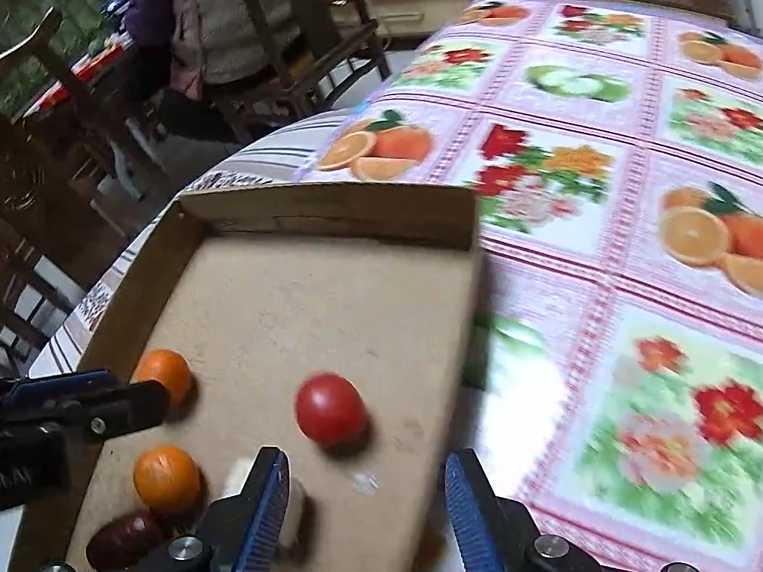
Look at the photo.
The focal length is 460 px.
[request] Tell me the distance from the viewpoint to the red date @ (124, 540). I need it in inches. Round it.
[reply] ~7 inches
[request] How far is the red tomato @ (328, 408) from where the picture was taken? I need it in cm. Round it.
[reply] ~19 centimeters
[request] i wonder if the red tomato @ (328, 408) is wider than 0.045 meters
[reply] no
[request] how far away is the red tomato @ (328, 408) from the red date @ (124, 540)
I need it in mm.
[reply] ~122 millimeters
